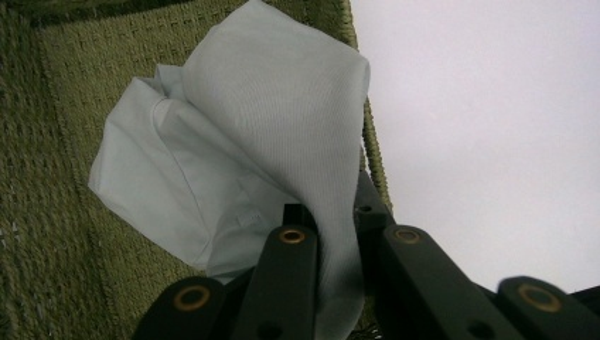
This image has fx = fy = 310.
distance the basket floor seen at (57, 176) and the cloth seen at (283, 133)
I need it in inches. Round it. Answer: around 10 in
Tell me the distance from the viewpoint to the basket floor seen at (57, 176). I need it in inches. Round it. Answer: around 10 in
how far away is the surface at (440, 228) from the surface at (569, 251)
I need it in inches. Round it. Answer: around 6 in
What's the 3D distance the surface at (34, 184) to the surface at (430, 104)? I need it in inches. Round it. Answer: around 14 in
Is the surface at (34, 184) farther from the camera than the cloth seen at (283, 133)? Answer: yes
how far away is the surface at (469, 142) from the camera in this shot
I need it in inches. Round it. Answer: around 13 in
